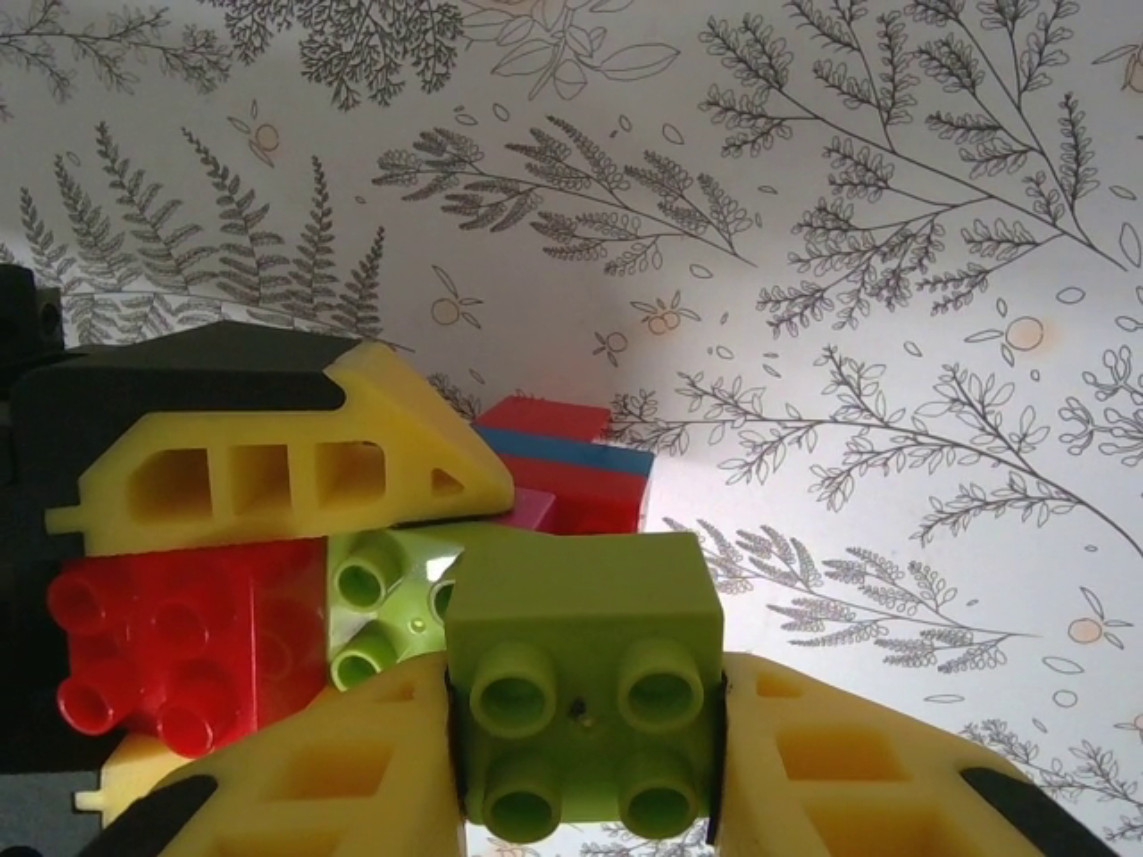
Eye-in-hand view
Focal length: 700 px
I'm curious how wide the small green brick near (584, 638) is. [m] -> About 0.031 meters across.
Tell me the distance from the viewpoint to the small green brick near (584, 638). [m] -> 0.078 meters.
